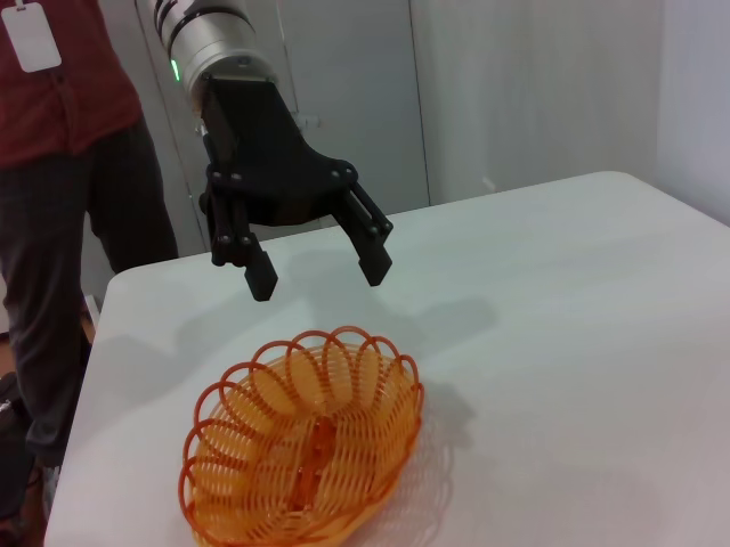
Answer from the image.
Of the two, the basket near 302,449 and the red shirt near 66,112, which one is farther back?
red shirt
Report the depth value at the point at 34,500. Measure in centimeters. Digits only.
154.4
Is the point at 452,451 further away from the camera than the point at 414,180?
no
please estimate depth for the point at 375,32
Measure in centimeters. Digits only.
186.7
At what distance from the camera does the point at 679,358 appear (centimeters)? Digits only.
51.2
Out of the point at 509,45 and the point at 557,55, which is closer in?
point at 557,55
